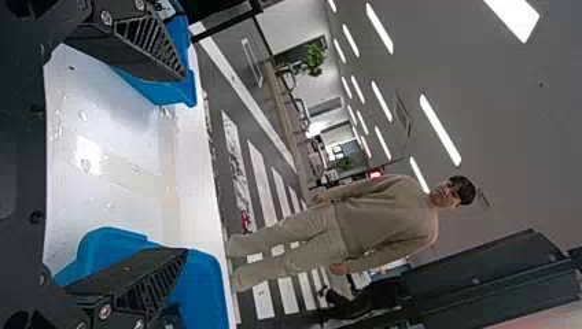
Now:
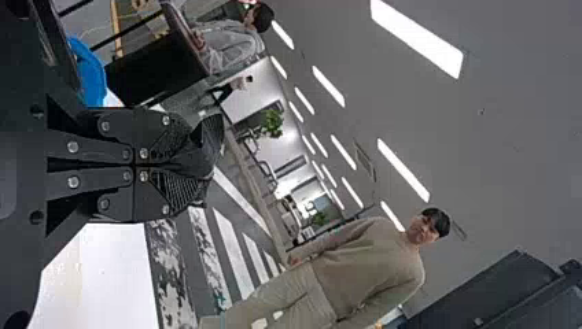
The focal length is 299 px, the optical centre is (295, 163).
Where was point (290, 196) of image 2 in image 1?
[320, 137]
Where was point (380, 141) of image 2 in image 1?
[423, 97]
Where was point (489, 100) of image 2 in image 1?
[553, 72]
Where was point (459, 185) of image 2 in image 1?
[494, 155]
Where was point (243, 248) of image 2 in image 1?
[271, 181]
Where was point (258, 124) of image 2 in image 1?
[299, 59]
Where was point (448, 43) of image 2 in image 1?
[525, 1]
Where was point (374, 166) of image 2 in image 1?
[410, 121]
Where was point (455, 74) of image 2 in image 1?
[523, 37]
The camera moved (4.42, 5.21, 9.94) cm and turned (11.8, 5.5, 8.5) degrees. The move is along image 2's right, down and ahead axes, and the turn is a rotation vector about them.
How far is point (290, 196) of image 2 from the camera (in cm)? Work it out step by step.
Match in image 1: (320, 137)
Lens distortion: small
With the camera's turn undone = (320, 137) rotated by (-11.8, -5.5, -8.5) degrees = (292, 197)
Shift in x = 292 - 290 = 2 px, too small to triangulate
Depth by eye ~ 729.4 cm
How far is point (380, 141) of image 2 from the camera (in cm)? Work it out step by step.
Match in image 1: (423, 97)
Lens distortion: small
With the camera's turn undone = (423, 97) rotated by (-11.8, -5.5, -8.5) degrees = (381, 146)
Shift in y = 146 - 141 = 5 px, too small to triangulate
Depth by eye ~ 485.2 cm
